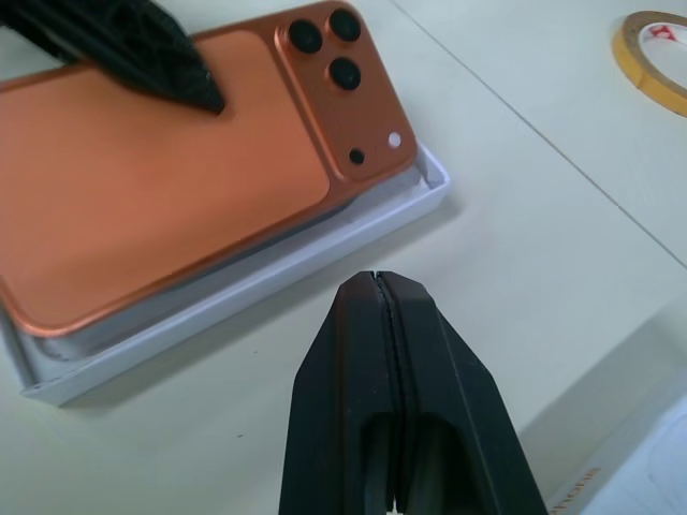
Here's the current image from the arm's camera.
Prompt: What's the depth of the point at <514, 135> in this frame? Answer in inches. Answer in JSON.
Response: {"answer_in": 10.1}

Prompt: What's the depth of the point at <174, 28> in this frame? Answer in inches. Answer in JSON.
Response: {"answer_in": 5.5}

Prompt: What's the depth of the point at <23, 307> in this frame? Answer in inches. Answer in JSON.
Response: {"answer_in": 4.7}

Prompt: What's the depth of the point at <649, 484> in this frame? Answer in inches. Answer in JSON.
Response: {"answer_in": 6.3}

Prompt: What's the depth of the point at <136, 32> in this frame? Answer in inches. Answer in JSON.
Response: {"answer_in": 5.2}

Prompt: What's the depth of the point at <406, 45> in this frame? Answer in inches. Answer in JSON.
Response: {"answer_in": 11.1}

